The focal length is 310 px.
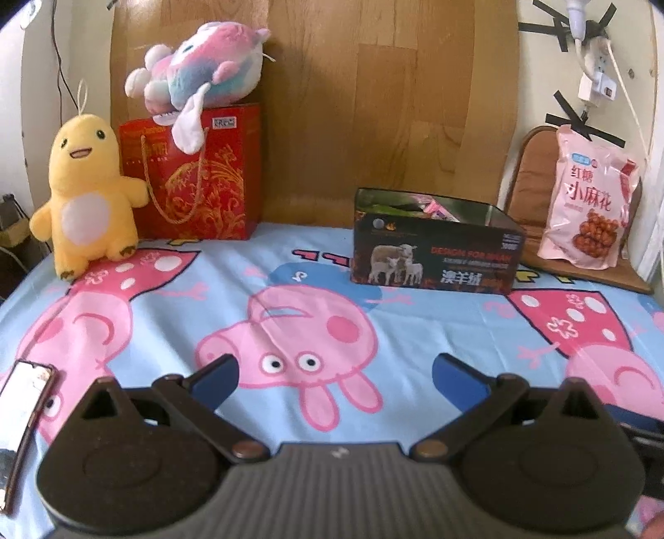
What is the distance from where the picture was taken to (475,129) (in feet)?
1.342

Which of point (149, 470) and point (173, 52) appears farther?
point (173, 52)

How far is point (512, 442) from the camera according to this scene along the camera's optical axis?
2.17 inches

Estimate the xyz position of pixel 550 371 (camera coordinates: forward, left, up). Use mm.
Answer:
(230, -195, -80)

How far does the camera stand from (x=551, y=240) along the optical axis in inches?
17.02

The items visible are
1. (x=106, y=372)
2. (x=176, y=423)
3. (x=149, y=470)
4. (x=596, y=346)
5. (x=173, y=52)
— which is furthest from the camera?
(x=173, y=52)

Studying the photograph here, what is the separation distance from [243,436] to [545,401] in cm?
8.2

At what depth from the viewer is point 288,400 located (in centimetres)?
20.7

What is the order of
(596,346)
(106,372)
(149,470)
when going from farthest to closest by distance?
(596,346)
(106,372)
(149,470)

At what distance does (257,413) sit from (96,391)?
140mm

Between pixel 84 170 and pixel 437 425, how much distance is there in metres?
0.445

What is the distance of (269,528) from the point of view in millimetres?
37

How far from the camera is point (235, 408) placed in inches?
7.71

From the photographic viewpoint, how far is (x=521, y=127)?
0.407 metres

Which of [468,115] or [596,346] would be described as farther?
[468,115]

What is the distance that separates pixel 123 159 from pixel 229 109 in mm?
183

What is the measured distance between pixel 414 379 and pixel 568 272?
0.348m

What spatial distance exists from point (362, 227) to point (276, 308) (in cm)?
11.7

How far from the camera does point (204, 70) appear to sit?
0.276m

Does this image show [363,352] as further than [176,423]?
Yes

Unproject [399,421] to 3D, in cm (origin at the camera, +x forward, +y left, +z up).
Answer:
(19.6, -4.1, -9.4)

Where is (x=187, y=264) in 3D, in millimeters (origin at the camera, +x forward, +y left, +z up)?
(356, 191, 26)

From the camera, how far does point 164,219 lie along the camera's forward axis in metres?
0.404
